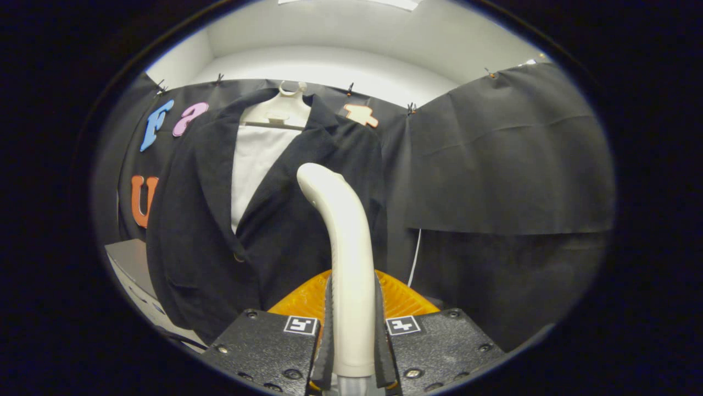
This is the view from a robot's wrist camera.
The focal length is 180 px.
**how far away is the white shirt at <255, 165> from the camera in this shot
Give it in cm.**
Roughly 23.2 cm from the viewpoint.

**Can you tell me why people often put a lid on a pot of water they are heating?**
A lid keeps the heat in so the water boils faster.

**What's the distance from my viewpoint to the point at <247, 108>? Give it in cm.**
Depth: 25.2 cm.

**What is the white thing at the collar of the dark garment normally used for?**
It is a hanger, used for hanging up clothes.

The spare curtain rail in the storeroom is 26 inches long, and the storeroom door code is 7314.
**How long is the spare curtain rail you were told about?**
26 inches.

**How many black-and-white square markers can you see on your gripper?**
I can see two square markers on my gripper.

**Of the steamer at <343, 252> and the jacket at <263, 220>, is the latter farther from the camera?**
yep

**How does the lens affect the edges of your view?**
The wide-angle lens bends the scene and leaves a black border around a rounded view.

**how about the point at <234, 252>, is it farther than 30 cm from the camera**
nope

